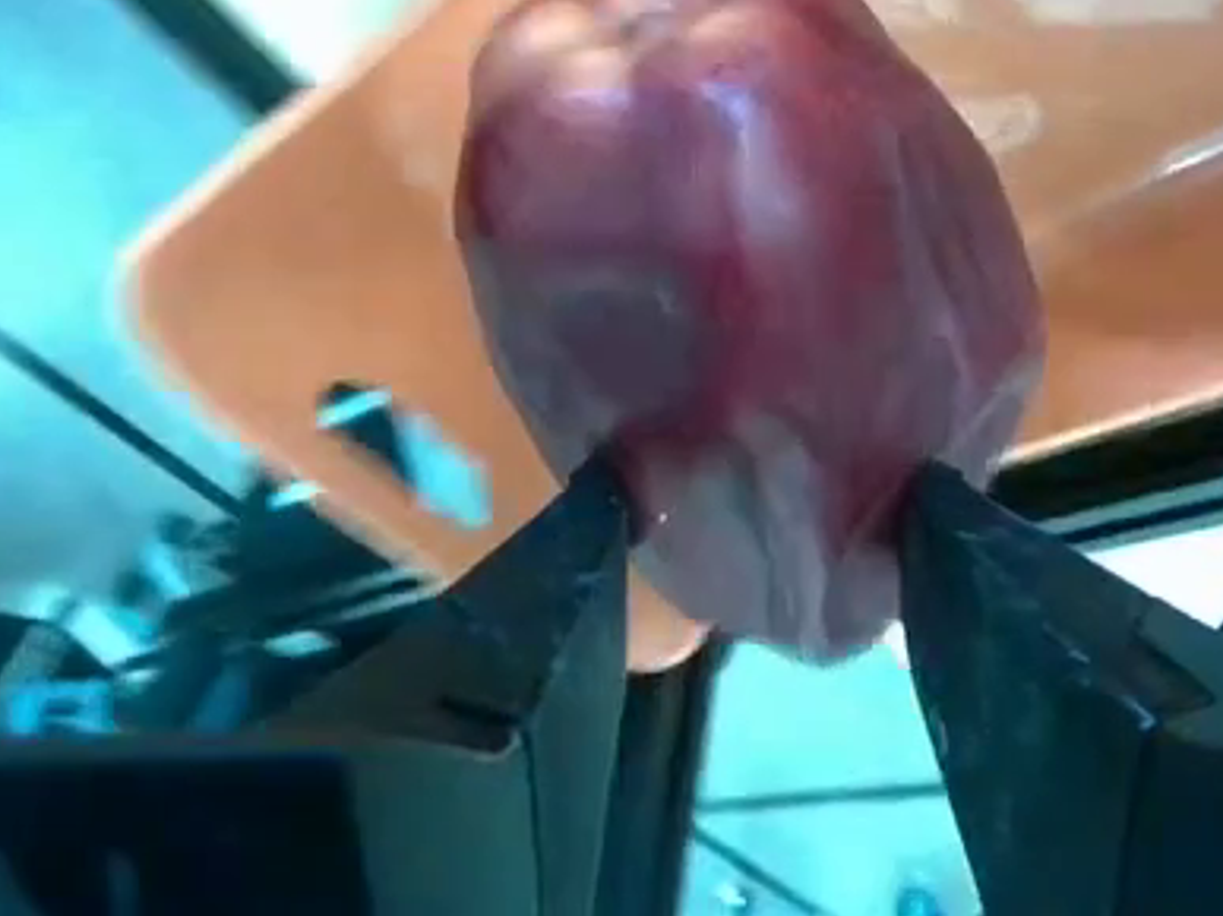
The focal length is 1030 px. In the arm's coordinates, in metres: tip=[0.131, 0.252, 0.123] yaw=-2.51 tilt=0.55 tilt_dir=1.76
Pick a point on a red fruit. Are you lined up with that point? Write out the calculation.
Red fruit: at (744, 260)
Spot straight below the gripper: (789, 525)
Error right in the picture ~ -0.007 m
Error up in the picture ~ 0.031 m
Picture right, in the arm's axes = (cos(yaw), sin(yaw)) = (cos(-2.51), sin(-2.51)) = (-0.807, -0.590)
Picture up, in the arm's axes = (-sin(yaw), cos(yaw)) = (0.590, -0.807)
Move = error right * picture right + error up * picture up = -0.007 * (-0.807, -0.590) + 0.031 * (0.590, -0.807) = (0.024, -0.021) m
Target = tip + move = (0.131, 0.252) + (0.024, -0.021) = (0.155, 0.231) m
Length of the move = sqrt(0.024**2 + (-0.021)**2) = 0.032 m
Lined up (within 0.02 m)? 0.032 >= 0.02, so no
